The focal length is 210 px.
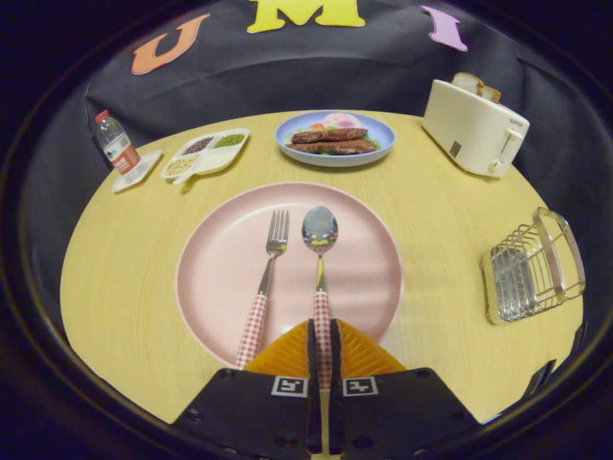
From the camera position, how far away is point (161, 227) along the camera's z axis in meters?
0.237

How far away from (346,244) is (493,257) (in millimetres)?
160

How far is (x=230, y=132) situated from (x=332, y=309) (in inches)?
16.24

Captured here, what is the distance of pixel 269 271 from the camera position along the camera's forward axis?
176mm

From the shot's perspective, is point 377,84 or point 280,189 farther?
point 377,84

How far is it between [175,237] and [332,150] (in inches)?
9.81

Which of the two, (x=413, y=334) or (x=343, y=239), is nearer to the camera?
(x=413, y=334)

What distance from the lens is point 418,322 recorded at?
14.2 centimetres

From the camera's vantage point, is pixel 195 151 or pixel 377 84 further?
pixel 377 84

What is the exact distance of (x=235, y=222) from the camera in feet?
0.707

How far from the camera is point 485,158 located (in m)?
0.226

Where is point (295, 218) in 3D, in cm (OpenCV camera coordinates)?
(-1.2, -1.4, 21.9)

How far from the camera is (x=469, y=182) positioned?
0.865ft

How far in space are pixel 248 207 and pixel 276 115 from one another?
0.375m

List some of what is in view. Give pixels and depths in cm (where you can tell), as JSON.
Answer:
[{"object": "spoon", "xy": [319, 246], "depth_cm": 19.3}, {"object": "wire cutlery holder", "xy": [532, 265]}, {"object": "pink plate", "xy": [222, 268], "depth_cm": 18.5}, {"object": "fork", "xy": [271, 268], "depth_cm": 18.0}, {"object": "cream toaster", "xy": [474, 128], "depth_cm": 19.7}, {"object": "water bottle", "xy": [115, 145]}]

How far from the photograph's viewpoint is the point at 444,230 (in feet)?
0.674

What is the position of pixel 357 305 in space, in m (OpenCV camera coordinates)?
(0.040, 0.072, 0.155)

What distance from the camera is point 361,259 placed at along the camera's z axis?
0.183m
